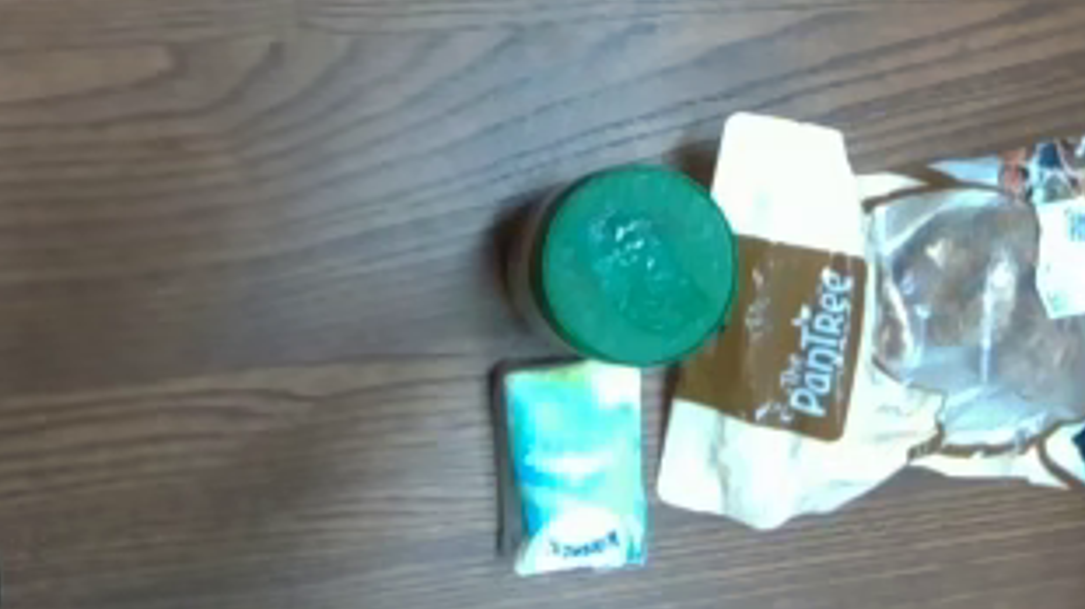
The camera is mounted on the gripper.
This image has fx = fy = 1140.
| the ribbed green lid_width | 64mm |
